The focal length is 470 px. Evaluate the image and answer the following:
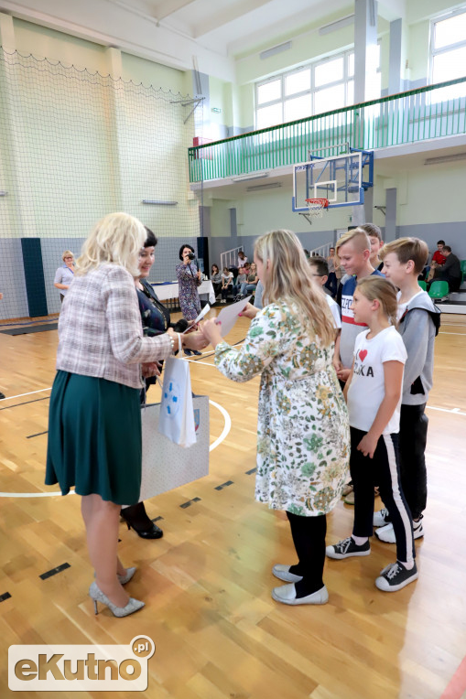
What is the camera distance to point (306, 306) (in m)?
1.56

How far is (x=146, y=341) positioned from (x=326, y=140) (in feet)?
40.8

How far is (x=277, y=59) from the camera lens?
1373cm

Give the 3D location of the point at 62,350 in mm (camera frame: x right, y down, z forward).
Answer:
(-582, 5, 1600)

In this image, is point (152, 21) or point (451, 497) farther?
point (152, 21)

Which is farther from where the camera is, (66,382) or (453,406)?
(453,406)

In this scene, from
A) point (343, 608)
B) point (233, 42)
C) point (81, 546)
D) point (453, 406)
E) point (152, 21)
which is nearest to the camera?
point (343, 608)

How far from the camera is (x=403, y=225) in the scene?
12.7m

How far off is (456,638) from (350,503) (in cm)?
100

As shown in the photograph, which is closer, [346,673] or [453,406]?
[346,673]

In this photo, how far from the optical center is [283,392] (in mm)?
1624

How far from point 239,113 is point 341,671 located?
1618 cm

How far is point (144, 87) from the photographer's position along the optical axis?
12.6 m

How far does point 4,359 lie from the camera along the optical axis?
678cm

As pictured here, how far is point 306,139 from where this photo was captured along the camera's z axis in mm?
12758

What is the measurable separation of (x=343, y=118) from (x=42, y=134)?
7374 mm

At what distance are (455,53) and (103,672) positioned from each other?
542 inches

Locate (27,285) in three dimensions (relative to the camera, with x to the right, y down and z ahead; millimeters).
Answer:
(-4787, -1478, 10867)

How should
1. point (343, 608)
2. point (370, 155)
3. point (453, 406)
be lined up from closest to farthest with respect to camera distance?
point (343, 608), point (453, 406), point (370, 155)

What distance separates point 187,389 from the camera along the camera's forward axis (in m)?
1.77

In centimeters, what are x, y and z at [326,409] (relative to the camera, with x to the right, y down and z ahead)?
(32, 21, 162)

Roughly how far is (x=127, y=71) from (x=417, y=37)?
24.2 ft

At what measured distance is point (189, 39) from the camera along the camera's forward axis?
43.1 ft
